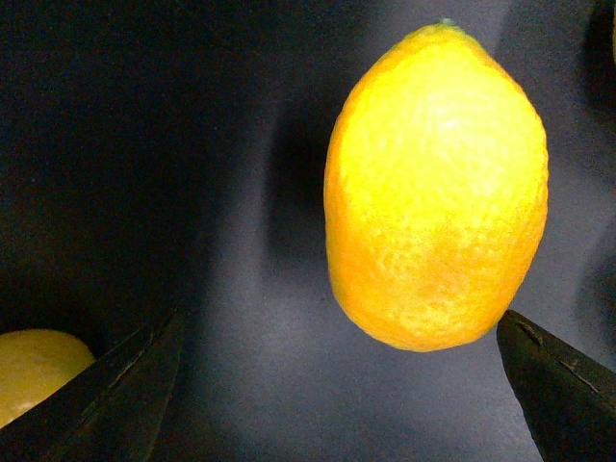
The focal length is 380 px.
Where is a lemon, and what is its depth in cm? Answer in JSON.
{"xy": [439, 188], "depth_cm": 8.0}
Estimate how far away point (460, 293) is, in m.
0.086
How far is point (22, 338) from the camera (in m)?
0.148
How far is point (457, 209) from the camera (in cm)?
8.0
